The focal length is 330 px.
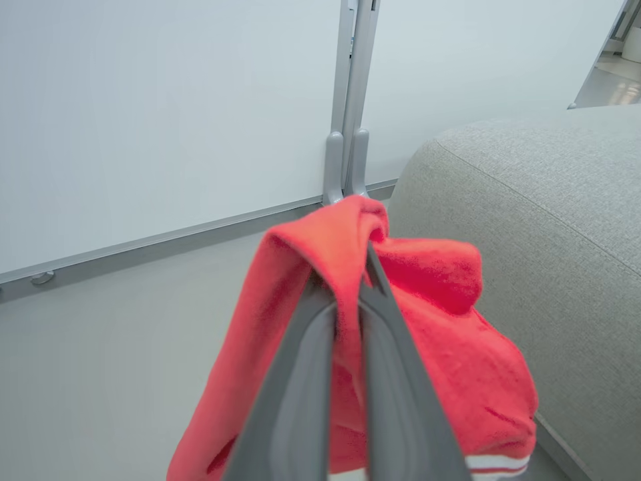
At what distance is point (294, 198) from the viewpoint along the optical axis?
76.0 cm

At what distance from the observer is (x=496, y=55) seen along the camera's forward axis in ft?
2.589

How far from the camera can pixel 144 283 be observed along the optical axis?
656 mm

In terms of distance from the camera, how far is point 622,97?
2336 millimetres

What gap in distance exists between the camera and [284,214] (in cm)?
80.4

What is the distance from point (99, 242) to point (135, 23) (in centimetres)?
37.0

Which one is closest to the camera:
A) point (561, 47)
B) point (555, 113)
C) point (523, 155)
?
point (523, 155)

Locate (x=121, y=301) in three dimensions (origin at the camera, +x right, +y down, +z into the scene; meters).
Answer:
(-0.366, 0.113, 0.620)

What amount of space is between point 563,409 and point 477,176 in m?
0.300

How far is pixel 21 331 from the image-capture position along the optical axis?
559 millimetres

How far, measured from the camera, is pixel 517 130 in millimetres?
474

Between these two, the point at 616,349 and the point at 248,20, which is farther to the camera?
the point at 248,20

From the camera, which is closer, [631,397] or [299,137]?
[631,397]

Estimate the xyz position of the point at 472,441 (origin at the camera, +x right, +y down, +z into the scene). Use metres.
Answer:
(0.049, 0.064, 0.103)

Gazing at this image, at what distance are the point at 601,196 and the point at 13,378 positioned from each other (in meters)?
0.848

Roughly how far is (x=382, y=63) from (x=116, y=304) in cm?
69.5

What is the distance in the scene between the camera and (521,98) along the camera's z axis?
3.106 ft

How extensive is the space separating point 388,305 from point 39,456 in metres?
0.587

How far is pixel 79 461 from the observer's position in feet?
1.414

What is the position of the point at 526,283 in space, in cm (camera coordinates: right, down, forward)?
(24.2, 5.1, 37.2)

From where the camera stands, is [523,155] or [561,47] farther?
[561,47]

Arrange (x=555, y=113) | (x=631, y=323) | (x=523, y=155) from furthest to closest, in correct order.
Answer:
(x=555, y=113), (x=523, y=155), (x=631, y=323)

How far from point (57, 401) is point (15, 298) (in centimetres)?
25.2
